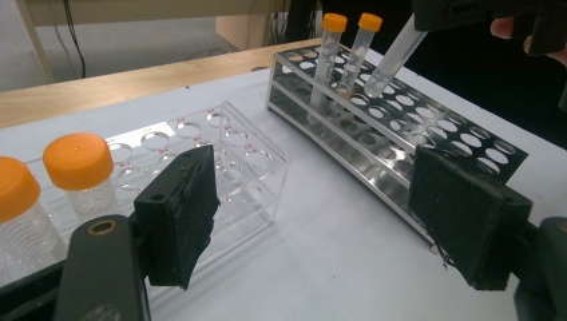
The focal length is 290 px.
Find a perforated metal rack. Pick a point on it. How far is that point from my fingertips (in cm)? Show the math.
Where the fingertips would meet: at (309, 176), depth ≈ 11.2 cm
Perforated metal rack: at (361, 145), depth ≈ 26.9 cm
Ahead = object depth − fingertip depth = 26.9 − 11.2 = 15.7 cm
Right of the fingertips ≈ 6.3 cm
Down from the fingertips ≈ -2.0 cm
Total distance = √(ahead² + right² + down²) = √(15.7² + 6.3² + (-2.0)²) = 17.0 cm
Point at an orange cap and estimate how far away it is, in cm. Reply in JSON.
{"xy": [78, 158], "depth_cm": 10.2}
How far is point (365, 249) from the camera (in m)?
0.24
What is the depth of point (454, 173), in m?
0.08
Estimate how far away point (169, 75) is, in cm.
42.1
